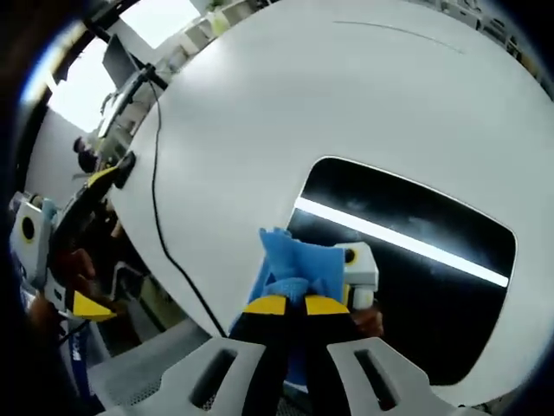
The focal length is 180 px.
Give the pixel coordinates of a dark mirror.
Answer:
(407,251)

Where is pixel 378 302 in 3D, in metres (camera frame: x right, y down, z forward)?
(0.069, 0.067, 0.110)

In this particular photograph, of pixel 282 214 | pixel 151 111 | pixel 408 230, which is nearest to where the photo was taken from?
pixel 408 230

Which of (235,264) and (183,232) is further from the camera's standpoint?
(183,232)

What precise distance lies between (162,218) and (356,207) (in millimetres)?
240

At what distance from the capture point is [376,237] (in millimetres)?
123

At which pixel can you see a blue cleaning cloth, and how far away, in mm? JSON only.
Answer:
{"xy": [299, 264], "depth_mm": 116}

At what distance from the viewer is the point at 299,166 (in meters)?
0.160

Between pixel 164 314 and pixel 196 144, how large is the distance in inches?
52.29

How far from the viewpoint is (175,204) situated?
0.680 ft

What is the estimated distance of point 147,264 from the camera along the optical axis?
0.209m

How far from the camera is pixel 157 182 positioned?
241 mm

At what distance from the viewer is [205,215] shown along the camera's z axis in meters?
0.183

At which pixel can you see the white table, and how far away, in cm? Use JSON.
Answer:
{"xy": [286, 104], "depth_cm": 18.6}

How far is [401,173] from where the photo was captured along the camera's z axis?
0.129m

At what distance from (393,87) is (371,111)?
0.057m

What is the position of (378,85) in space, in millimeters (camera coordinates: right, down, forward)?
(109, -148, 156)

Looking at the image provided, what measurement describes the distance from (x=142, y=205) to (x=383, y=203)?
346 millimetres

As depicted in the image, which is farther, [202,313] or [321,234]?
[202,313]

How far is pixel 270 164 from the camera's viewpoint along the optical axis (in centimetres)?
17.1
